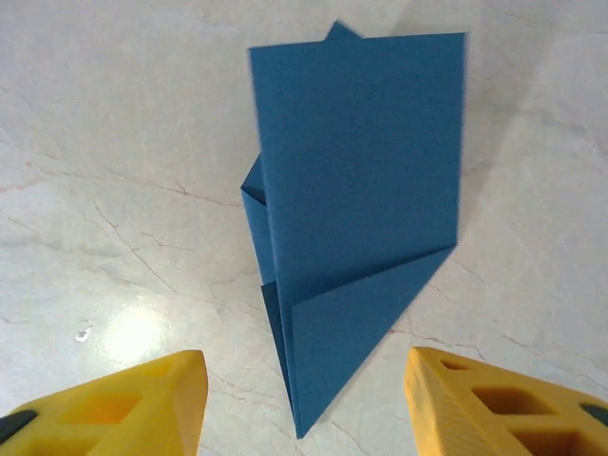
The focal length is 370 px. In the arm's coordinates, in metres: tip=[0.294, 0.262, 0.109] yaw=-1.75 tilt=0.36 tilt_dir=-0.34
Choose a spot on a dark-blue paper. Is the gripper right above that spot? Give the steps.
Dark-blue paper: at (356, 171)
Where the gripper would land: (295, 292)
Gap right in the picture ≈ 0.027 m
Gap up in the picture ≈ 0.052 m
Picture right, in the arm's axes = (cos(yaw), sin(yaw)) = (cos(-1.75), sin(-1.75)) = (-0.178, -0.984)
Picture up, in the arm's axes = (-sin(yaw), cos(yaw)) = (0.984, -0.178)
Move = gap right × picture right + gap up × picture up = 0.027 × (-0.178, -0.984) + 0.052 × (0.984, -0.178) = (0.046, -0.036) m
Target = tip + move = (0.294, 0.262) + (0.046, -0.036) = (0.340, 0.226) m
Distance to move = √(0.046² + (-0.036)²) = 0.058 m
Lined up (within 0.02 m)? 0.058 ≥ 0.02, so no
